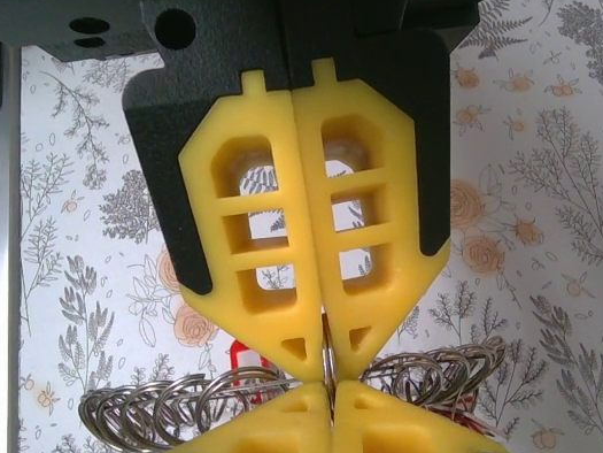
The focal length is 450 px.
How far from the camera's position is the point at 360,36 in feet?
0.237

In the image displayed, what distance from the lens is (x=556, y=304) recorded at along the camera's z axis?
28.9cm

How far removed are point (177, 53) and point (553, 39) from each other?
410mm

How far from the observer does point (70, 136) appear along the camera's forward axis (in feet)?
1.179

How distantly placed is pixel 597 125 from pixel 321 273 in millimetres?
356

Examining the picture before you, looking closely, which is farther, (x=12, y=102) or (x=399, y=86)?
(x=12, y=102)

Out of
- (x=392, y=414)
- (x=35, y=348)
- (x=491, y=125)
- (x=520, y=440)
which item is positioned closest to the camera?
(x=392, y=414)

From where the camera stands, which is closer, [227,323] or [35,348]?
[227,323]

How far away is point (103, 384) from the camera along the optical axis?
28.4cm

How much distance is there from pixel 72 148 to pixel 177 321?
6.50 inches

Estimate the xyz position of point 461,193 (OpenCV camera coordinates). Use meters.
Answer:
(0.118, -0.024, 0.324)

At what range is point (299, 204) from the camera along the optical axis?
0.081 meters

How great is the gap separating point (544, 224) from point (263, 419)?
0.301 meters

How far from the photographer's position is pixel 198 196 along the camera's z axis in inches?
3.14

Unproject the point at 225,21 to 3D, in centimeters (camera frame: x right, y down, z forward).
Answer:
(-1.2, -3.2, 7.1)

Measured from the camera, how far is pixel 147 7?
0.233ft

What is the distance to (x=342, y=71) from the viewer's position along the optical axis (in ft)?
0.241

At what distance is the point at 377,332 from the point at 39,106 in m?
0.380

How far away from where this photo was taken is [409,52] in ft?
0.241

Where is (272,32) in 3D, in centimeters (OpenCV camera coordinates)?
(-0.4, -3.1, 7.2)

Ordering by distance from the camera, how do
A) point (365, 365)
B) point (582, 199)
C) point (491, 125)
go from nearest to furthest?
1. point (365, 365)
2. point (582, 199)
3. point (491, 125)

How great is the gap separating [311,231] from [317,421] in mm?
33

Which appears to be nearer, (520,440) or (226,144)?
(226,144)
